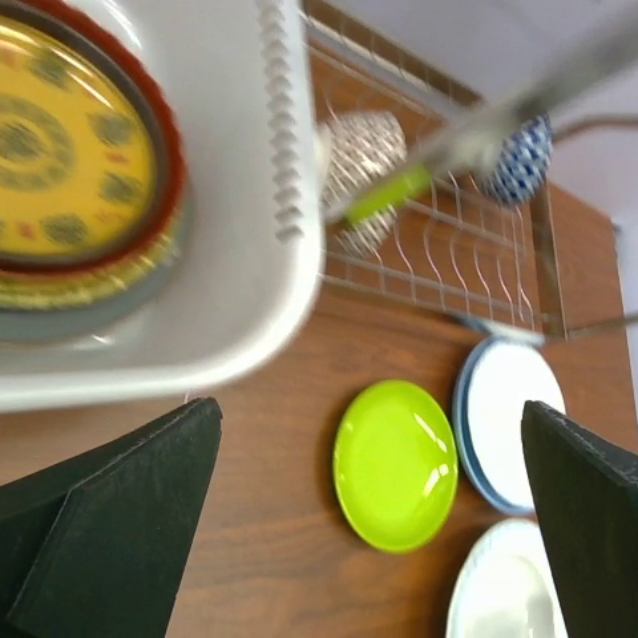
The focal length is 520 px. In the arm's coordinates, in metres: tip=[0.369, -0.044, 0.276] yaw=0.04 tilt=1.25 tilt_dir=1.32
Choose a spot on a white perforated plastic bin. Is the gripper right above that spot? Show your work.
White perforated plastic bin: at (227, 59)
Spot straight below the gripper: (123, 449)
Gap right in the image ≈ 0.004 m
Gap up in the image ≈ 0.250 m
Image right, in the arm's axes = (cos(yaw), sin(yaw)) = (cos(0.04), sin(0.04)) = (0.999, 0.040)
Image up, in the arm's axes = (-sin(yaw), cos(yaw)) = (-0.040, 0.999)
Move = gap right * image right + gap up * image up = 0.004 * (0.999, 0.040) + 0.250 * (-0.040, 0.999) = (-0.006, 0.250) m
Goal = tip + move = (0.369, -0.044) + (-0.006, 0.250) = (0.363, 0.206) m
Length of the move = sqrt((-0.006)^2 + 0.250^2) = 0.250 m
Lined up (within 0.02 m)? 0.250 >= 0.02, so no
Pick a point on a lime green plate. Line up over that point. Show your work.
Lime green plate: at (394, 452)
Spot straight below the gripper: (123, 449)
Gap right in the image ≈ 0.232 m
Gap up in the image ≈ 0.008 m
Image right, in the arm's axes = (cos(yaw), sin(yaw)) = (cos(0.04), sin(0.04)) = (0.999, 0.040)
Image up, in the arm's axes = (-sin(yaw), cos(yaw)) = (-0.040, 0.999)
Move = gap right * image right + gap up * image up = 0.232 * (0.999, 0.040) + 0.008 * (-0.040, 0.999) = (0.231, 0.017) m
Goal = tip + move = (0.369, -0.044) + (0.231, 0.017) = (0.600, -0.027) m
Length of the move = sqrt(0.231^2 + 0.017^2) = 0.232 m
Lined up before the move (within 0.02 m)? 0.232 >= 0.02, so no
